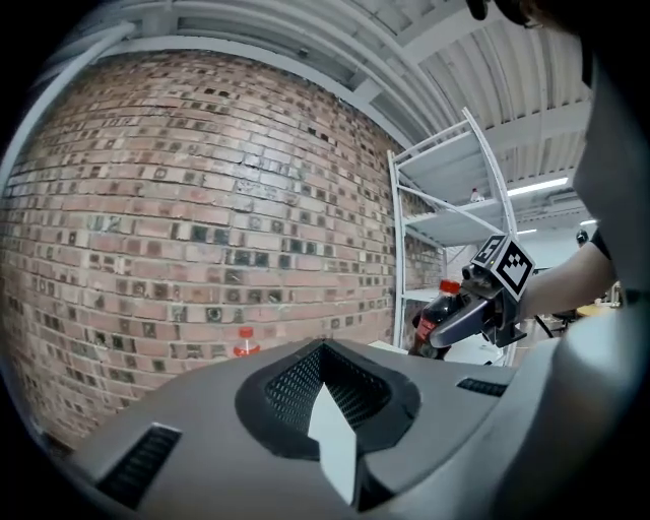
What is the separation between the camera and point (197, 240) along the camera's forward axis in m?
0.393

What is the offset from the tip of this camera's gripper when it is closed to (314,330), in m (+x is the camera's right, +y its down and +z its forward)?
(-0.050, 0.237, 0.466)

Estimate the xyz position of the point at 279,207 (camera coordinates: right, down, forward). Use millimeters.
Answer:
(-169, -188, 548)

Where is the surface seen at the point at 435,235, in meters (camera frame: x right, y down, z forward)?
(0.870, -0.179, 1.055)

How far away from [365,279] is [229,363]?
0.734 m

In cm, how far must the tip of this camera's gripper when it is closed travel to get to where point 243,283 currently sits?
44.2

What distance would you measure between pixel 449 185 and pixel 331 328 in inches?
56.02

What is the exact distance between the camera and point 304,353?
0.278ft

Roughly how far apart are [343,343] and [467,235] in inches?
54.30

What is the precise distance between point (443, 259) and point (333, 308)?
4.731ft

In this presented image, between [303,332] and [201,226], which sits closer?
[201,226]

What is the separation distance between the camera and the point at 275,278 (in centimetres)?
51.8

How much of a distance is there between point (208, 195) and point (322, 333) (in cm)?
66.4

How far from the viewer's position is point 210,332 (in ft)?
1.261

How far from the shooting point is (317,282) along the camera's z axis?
23.80 inches

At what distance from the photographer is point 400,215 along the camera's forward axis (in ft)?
2.882

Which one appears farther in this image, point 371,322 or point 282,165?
point 371,322

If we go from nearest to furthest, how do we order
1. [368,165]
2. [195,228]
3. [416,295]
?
[195,228] → [416,295] → [368,165]

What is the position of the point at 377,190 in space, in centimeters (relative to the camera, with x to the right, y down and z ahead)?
(32.6, -42.0, 88.4)

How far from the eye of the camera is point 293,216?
0.573 meters

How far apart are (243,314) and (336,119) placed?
1155 millimetres

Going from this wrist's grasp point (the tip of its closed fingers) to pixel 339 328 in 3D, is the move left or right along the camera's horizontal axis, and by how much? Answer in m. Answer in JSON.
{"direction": "right", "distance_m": 0.057}

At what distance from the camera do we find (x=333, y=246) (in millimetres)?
663

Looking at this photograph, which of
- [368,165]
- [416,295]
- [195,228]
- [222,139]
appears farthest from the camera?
[368,165]

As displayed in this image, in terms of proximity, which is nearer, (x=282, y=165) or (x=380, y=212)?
(x=282, y=165)

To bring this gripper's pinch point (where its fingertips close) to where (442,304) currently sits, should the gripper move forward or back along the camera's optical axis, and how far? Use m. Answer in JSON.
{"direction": "forward", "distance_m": 0.082}

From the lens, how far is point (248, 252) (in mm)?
477
